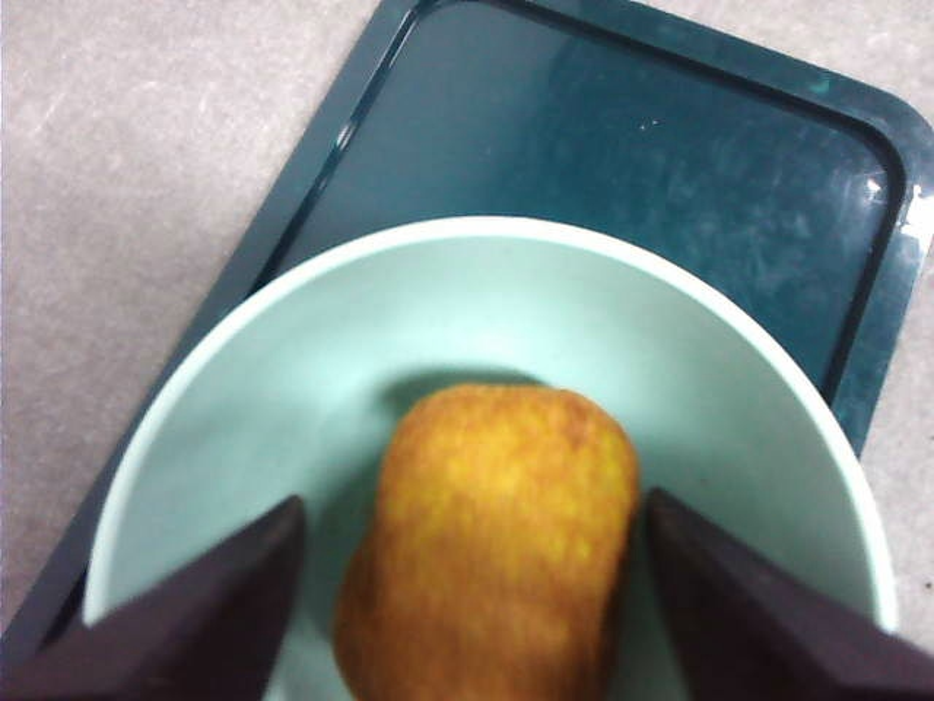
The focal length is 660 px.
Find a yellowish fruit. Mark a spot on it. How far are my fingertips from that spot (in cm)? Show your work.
Where the fingertips would meet: at (483, 510), depth ≈ 12.3 cm
Yellowish fruit: at (489, 548), depth ≈ 10.9 cm
Ahead = object depth − fingertip depth = 10.9 − 12.3 = -1.4 cm
Right of the fingertips ≈ 0.1 cm
Down from the fingertips ≈ 0.3 cm
Distance = √(ahead² + right² + down²) = √((-1.4)² + 0.1² + 0.3²) = 1.4 cm
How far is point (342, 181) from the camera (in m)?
0.188
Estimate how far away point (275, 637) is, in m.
0.107
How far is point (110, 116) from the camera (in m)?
0.200
